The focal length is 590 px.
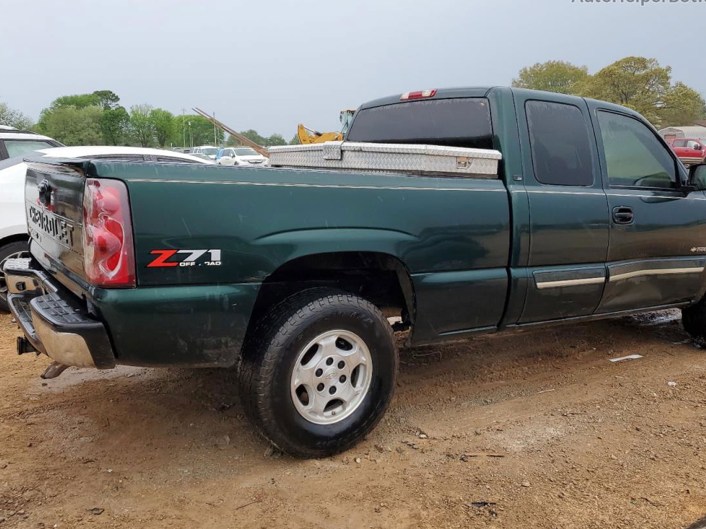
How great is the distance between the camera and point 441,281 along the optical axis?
3235 mm

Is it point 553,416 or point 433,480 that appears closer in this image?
point 433,480

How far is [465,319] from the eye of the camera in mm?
3398

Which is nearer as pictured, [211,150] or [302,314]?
[302,314]

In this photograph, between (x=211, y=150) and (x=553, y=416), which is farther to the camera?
(x=211, y=150)

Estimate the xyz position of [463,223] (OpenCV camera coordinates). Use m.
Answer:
(0.62, -0.23, 3.25)

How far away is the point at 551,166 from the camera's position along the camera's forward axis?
3692 mm

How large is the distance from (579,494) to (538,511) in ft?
0.89

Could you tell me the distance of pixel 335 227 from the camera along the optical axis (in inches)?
115

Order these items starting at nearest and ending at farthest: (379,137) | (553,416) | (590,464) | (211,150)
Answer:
1. (590,464)
2. (553,416)
3. (379,137)
4. (211,150)

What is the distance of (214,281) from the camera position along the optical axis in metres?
2.66

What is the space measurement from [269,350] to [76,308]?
0.91 meters

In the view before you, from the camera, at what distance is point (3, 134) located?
280 inches

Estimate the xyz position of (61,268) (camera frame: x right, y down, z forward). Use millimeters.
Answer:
(-1495, 18, 3041)

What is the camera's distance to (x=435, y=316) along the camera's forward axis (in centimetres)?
329

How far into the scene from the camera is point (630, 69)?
2316 inches

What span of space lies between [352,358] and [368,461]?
540mm

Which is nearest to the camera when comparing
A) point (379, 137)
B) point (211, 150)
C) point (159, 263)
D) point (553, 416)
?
point (159, 263)

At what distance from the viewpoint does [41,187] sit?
10.3ft

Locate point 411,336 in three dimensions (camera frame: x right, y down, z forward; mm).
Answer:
(334, 410, 3321)

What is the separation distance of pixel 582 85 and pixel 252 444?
69819 mm

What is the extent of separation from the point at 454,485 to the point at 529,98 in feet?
7.89

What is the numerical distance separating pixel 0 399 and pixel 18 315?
0.94 metres
